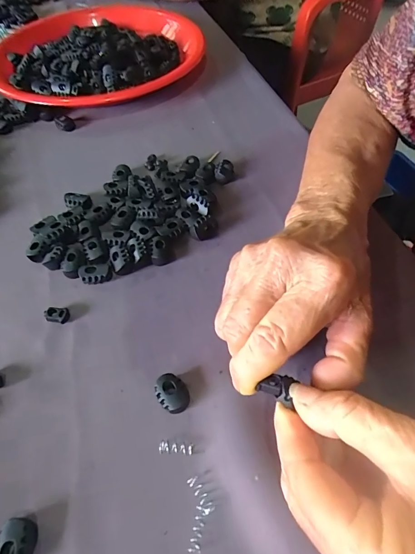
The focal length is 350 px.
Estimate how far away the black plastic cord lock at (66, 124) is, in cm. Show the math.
Edge pixels: (55, 123), (75, 123)
Actual span: about 2.1 cm
Span in the image = 75 - 55 = 20 px
Distance from the camera = focal length * actual span / span in the image = 350 * 2.1 / 20 = 36.8 cm
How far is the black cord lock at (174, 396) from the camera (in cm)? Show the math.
Edge pixels: (172, 373), (172, 413)
Actual span: about 2.3 cm
Span in the image = 413 - 373 = 40 px
Distance from the camera = focal length * actual span / span in the image = 350 * 2.3 / 40 = 20.1 cm
